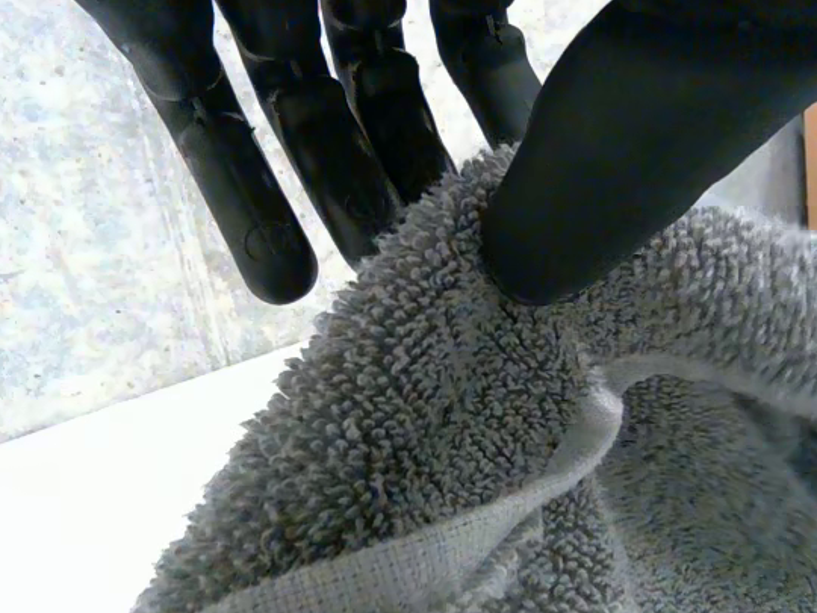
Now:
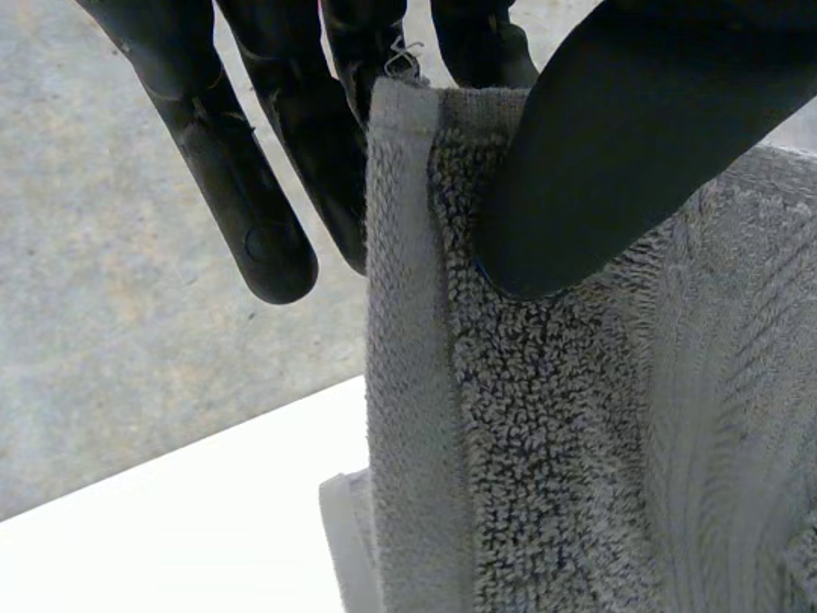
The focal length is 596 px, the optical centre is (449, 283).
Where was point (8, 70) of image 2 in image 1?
out of view
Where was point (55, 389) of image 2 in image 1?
out of view
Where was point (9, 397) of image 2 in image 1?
out of view
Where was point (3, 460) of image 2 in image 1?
out of view
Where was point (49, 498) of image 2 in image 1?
out of view
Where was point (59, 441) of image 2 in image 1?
out of view
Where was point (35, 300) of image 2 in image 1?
out of view
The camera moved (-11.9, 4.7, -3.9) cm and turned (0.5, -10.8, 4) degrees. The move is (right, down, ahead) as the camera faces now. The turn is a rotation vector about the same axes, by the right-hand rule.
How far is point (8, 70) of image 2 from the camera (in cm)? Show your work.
Same point in image 1: out of view, so can't triangulate
Depth ≈ 51.1 cm
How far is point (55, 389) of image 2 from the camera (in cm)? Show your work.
Same point in image 1: out of view, so can't triangulate
Depth ≈ 53.7 cm
